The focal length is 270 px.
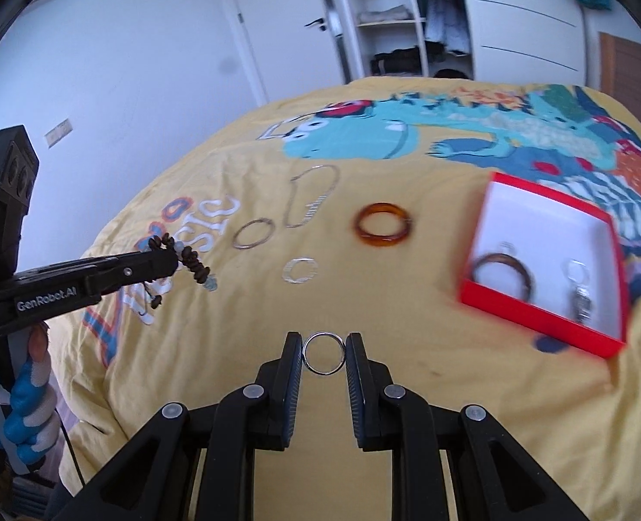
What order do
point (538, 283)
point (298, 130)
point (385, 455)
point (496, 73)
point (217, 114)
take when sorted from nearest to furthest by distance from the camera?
point (385, 455)
point (538, 283)
point (298, 130)
point (496, 73)
point (217, 114)

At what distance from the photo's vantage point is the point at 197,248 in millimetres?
400

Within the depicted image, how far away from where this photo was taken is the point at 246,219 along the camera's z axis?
16.85 inches

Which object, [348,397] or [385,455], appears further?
[348,397]

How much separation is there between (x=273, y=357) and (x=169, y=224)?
0.40 metres

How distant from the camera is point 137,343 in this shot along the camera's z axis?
11.08 inches

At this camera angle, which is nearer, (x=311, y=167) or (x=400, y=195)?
(x=400, y=195)

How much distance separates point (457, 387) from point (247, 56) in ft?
8.71

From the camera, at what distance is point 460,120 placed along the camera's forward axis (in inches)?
21.04

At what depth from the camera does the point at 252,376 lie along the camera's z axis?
233 millimetres

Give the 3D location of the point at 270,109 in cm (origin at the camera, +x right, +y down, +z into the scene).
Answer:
(-21.2, -64.6, 100.0)

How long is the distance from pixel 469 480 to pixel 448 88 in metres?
1.15

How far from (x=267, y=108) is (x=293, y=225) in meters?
0.91

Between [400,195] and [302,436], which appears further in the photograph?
[400,195]

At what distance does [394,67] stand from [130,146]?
1.68 meters

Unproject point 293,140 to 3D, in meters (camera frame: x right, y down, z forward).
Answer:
(-0.068, -0.301, 0.624)

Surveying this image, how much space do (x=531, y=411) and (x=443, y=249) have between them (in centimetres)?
20.0

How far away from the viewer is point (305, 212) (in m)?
0.40

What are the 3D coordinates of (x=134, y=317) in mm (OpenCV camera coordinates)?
(-267, 78, 308)

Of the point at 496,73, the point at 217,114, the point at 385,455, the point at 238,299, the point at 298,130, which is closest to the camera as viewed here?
the point at 385,455

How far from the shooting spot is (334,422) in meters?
0.19

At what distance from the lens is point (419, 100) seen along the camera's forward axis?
0.68 metres

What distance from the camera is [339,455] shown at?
0.546ft
